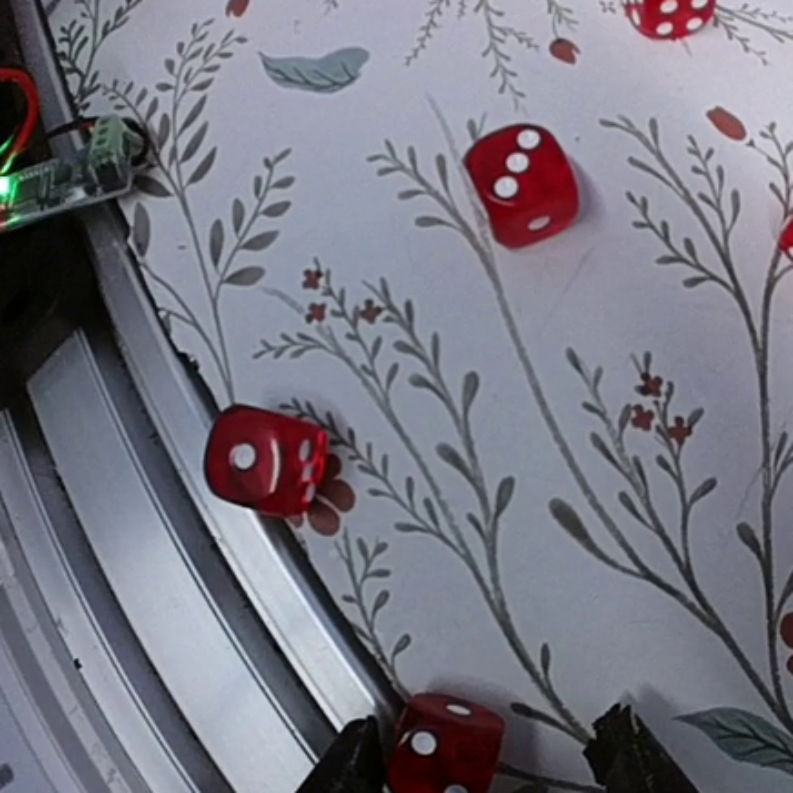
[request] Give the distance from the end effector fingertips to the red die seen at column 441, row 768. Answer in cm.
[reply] 1.4
